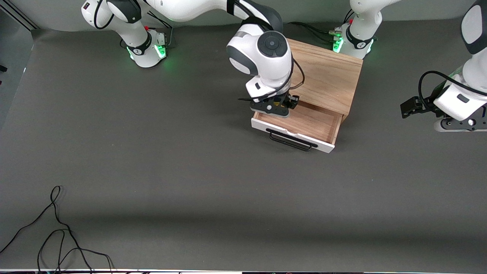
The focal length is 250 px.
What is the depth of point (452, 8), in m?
1.248
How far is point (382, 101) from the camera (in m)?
1.144
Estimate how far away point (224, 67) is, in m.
1.240
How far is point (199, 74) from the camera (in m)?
1.240
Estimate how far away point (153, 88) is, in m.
1.221
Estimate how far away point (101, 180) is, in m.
1.072
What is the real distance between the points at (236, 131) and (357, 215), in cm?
60.2
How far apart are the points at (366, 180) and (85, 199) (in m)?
1.178
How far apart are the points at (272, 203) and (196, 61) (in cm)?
79.1
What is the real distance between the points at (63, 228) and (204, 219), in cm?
57.7
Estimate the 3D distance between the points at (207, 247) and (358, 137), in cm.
78.7
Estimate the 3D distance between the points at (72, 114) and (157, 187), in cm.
58.1
